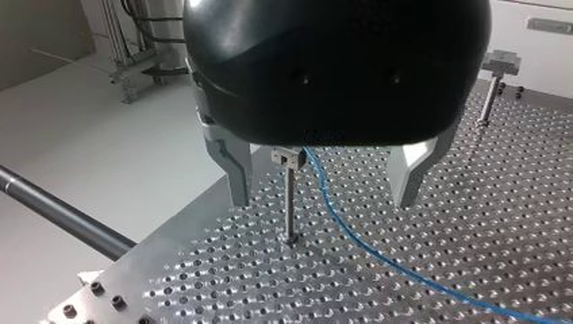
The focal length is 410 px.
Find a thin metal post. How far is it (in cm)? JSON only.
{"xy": [108, 242], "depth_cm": 48.4}
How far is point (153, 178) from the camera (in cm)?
164.5
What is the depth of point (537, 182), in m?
0.519
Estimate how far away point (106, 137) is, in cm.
188.2
